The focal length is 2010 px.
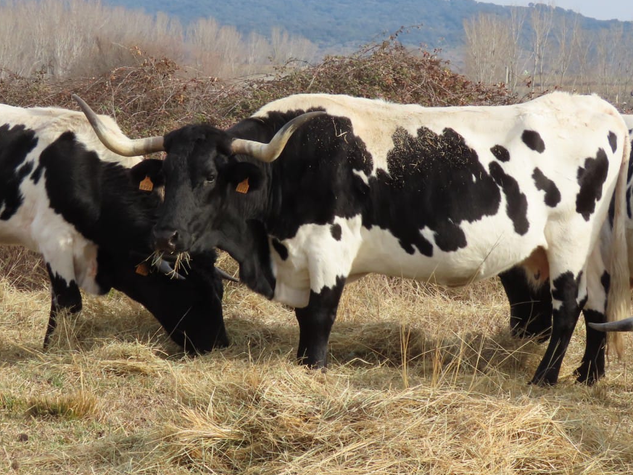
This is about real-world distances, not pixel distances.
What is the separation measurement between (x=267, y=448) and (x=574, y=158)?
578 cm

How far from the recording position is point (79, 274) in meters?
16.6

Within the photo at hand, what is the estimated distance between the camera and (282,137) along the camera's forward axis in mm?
14137

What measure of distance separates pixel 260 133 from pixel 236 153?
0.72 meters

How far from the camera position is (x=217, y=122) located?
2513 centimetres

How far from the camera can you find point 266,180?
48.1 ft

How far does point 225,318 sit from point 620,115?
154 inches

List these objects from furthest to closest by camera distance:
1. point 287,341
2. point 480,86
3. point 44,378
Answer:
point 480,86, point 287,341, point 44,378

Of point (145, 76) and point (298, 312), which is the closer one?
point (298, 312)

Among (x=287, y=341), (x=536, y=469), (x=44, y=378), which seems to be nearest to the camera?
(x=536, y=469)

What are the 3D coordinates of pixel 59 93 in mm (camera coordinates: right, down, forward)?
(-3614, -2017, 28164)

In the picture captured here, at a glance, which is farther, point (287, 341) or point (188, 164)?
point (287, 341)

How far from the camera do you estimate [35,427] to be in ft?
38.8

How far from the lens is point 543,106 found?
16.1 meters

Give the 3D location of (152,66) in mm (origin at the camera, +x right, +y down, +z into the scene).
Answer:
(-2281, -2382, 27871)

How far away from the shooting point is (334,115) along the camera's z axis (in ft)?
49.5

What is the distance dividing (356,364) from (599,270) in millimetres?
2096

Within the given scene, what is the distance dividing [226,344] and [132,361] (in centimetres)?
182

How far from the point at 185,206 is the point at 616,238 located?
377cm

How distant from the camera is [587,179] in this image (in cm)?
1562

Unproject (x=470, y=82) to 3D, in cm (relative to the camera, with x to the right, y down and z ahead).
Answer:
(207, -208, 2689)

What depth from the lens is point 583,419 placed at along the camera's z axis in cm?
1220

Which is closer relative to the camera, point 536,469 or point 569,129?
point 536,469
